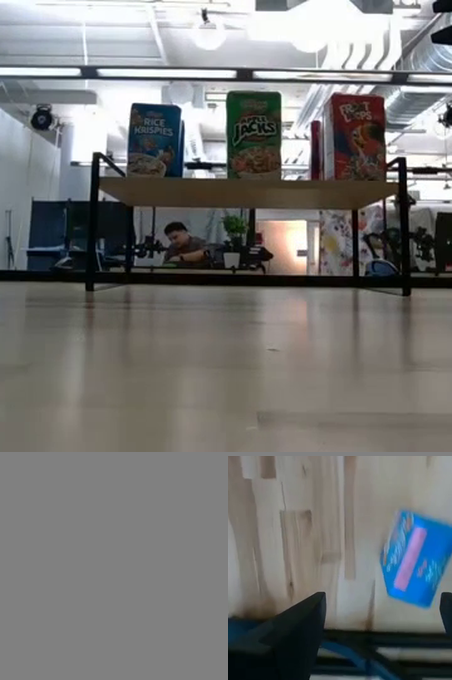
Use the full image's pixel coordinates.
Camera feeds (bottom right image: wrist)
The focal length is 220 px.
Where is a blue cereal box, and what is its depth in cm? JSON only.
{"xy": [419, 558], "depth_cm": 17.9}
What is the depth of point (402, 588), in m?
0.187
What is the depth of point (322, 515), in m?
0.295
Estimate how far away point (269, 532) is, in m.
0.303
